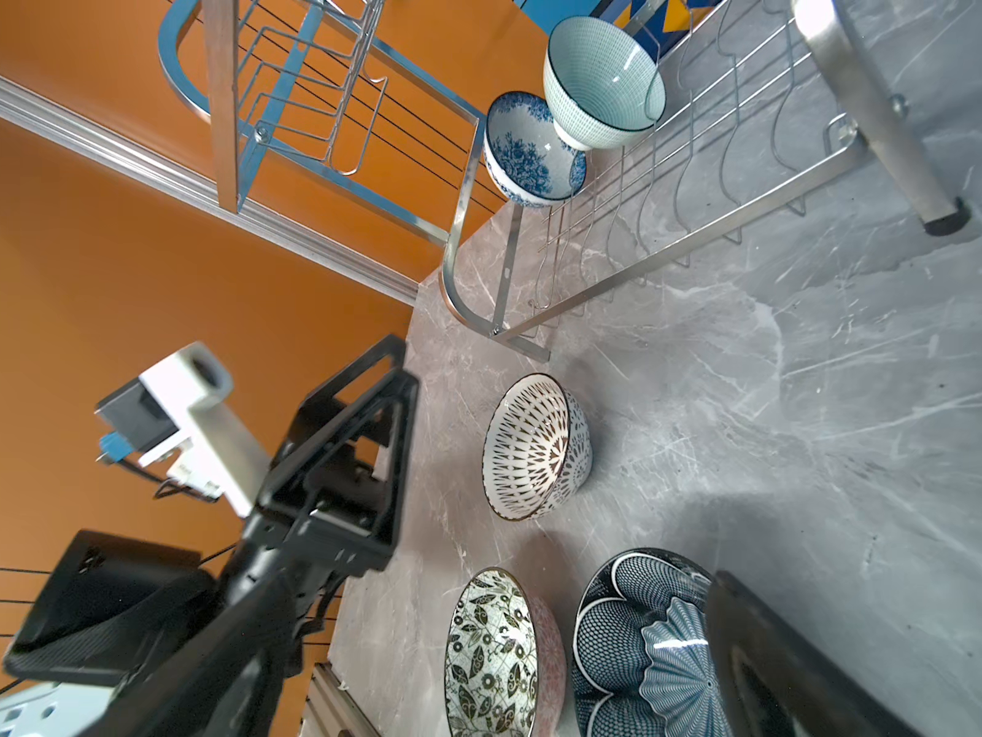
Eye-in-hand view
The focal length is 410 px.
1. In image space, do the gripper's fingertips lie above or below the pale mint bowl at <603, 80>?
In the picture, the gripper's fingertips are below the pale mint bowl at <603, 80>.
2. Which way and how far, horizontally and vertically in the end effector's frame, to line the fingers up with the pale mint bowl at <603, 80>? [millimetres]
To center the pale mint bowl at <603, 80> on the tool axis, the gripper moves 95 mm right and 134 mm up.
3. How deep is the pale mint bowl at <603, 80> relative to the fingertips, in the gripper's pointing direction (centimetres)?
The pale mint bowl at <603, 80> is 39.3 cm ahead.
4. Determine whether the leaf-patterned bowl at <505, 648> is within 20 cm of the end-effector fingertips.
no
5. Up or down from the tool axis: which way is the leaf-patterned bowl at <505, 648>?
For pointing at the leaf-patterned bowl at <505, 648>, the required vertical shift in the gripper's frame is down.
